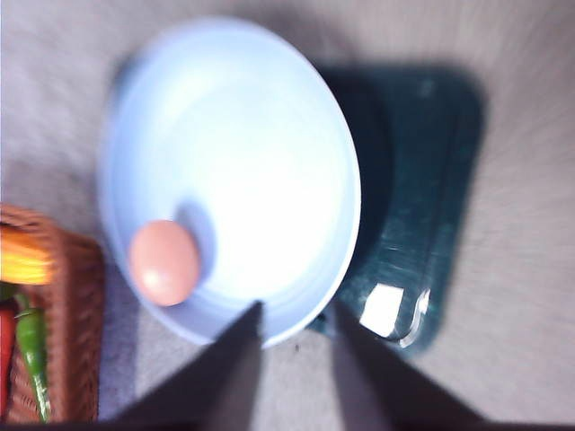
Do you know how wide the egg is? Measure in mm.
Around 44 mm, I'd say.
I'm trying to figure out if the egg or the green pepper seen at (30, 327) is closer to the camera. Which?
Looks like the egg.
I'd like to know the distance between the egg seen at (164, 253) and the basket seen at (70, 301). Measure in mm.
That's roughly 108 mm.
